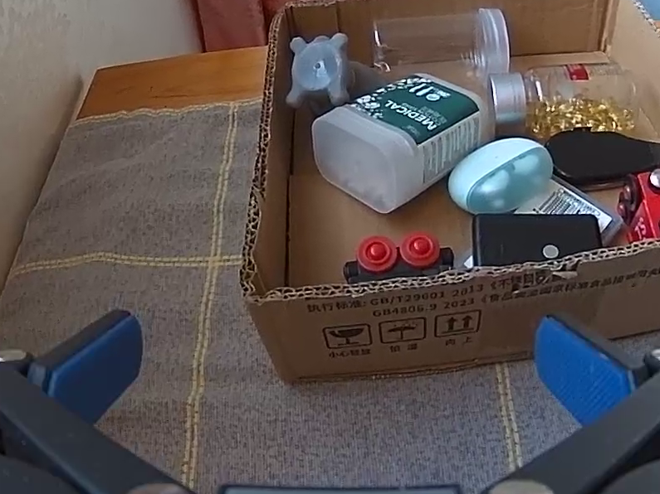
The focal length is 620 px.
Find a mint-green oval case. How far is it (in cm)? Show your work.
Position in the image: (501, 175)
Edge pixels: (446, 184), (553, 168)
Span in the image = √((553 − 446)² + (184 − 168)²) = 108 px
True span ≈ 6.0 cm
Distance = focal length × true span / span in the image = 620 × 6.0 / 108 = 34.4 cm
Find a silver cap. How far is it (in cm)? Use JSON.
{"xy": [508, 99], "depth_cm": 35.5}
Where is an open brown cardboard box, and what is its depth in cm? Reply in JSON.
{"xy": [513, 303], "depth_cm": 25.1}
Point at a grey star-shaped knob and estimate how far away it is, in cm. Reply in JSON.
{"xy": [318, 67], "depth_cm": 35.2}
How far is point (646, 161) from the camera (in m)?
0.33
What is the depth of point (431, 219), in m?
0.34
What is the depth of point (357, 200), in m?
0.35
